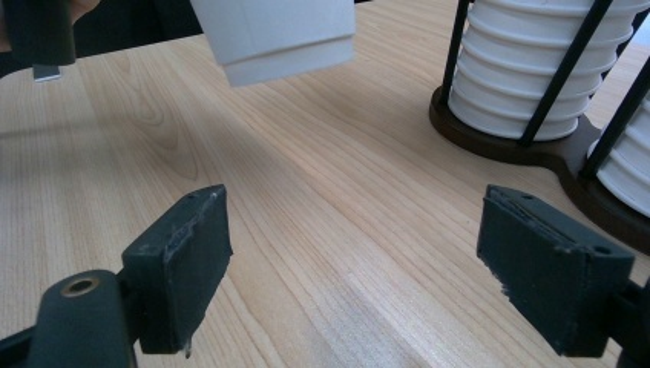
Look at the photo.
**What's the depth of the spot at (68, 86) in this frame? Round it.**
0.30 m

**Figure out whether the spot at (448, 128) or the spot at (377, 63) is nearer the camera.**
the spot at (448, 128)

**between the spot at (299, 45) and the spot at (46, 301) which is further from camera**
the spot at (299, 45)

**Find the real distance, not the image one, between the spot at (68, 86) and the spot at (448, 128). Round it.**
0.33 m

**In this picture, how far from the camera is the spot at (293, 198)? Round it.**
0.19 m

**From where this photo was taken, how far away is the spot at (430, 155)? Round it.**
0.22 m

